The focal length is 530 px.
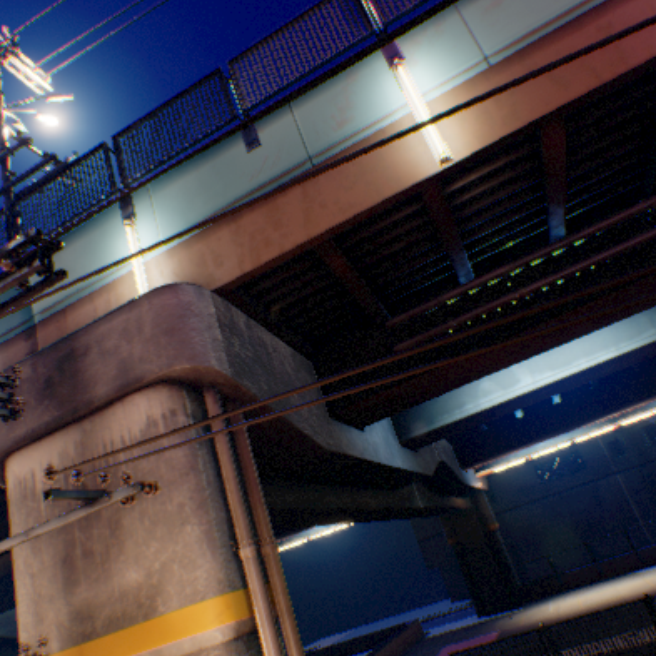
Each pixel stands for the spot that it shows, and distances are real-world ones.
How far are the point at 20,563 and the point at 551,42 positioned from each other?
1005 cm

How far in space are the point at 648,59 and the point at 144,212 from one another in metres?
7.64

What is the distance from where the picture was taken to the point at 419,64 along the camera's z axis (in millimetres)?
8008

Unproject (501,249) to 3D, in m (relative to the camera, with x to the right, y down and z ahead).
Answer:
(3.32, -1.46, 10.25)

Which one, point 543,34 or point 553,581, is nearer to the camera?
point 543,34

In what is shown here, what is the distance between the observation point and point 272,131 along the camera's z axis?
8.72 metres

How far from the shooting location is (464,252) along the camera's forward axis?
9291mm

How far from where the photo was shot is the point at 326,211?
25.9 feet

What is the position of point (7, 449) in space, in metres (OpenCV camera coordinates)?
(-4.67, 1.80, 7.78)

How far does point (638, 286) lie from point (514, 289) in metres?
2.11

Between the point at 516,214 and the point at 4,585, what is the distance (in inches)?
849

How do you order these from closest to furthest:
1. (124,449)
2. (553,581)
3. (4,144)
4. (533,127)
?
1. (124,449)
2. (533,127)
3. (4,144)
4. (553,581)

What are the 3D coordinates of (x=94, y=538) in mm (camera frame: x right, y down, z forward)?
(-3033, 2754, 6832)

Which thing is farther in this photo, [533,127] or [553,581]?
[553,581]

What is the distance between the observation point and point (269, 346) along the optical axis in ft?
30.5

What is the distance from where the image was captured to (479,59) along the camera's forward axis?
763 cm

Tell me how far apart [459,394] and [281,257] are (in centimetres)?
890

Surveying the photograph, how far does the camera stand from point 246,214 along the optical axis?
8473 millimetres

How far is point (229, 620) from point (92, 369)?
389cm

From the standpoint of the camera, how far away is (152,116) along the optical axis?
975cm

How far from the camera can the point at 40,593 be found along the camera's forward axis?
690 cm

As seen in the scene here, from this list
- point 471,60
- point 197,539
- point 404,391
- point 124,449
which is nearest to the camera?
point 124,449
